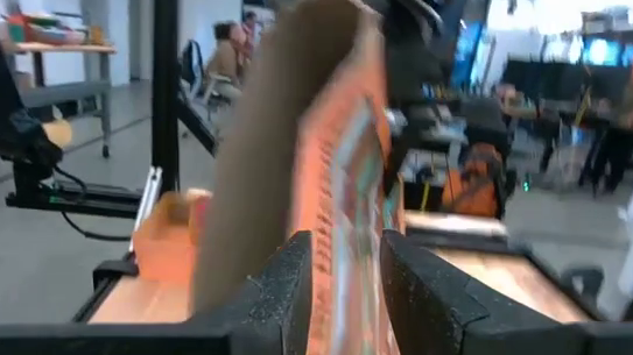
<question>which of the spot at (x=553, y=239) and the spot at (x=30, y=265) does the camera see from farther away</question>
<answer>the spot at (x=553, y=239)</answer>
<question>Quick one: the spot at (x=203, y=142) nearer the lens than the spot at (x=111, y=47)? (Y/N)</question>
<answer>Y</answer>
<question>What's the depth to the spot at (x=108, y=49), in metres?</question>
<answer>3.04 metres</answer>
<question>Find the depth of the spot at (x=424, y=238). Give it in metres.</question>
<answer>0.76 metres</answer>
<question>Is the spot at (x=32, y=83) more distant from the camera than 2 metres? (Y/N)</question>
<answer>Y</answer>
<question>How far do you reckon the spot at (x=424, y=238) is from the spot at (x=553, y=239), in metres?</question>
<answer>2.61 metres</answer>
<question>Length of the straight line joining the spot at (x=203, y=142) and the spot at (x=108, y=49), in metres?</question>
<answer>2.96 metres</answer>
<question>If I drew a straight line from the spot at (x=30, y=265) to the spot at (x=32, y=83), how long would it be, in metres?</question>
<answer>1.93 metres</answer>
